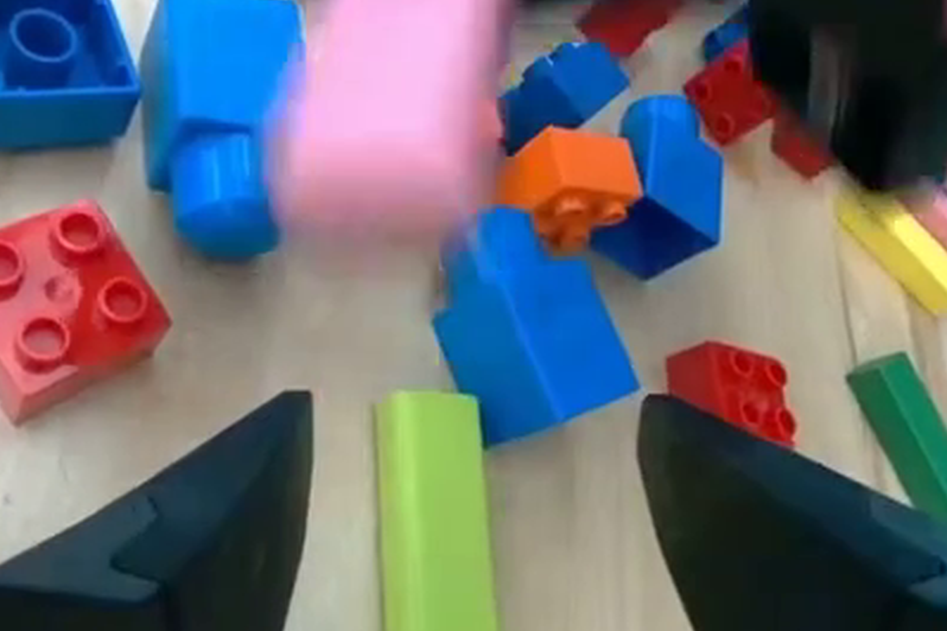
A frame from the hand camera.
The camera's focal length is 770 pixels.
**Question:** how far in front of the tool tip is the lime bar seen at <437, 556>, along the approach
(in mm)
**Answer:** 44

**Question:** Give the up/down error between the gripper's forward axis and the lime bar seen at <437, 556>, measured in the wrist camera view. (in mm)
**Answer:** 54 down

**Question:** Left/right offset of the lime bar seen at <437, 556> with respect to the end effector (mm)?
**Answer:** 4 left

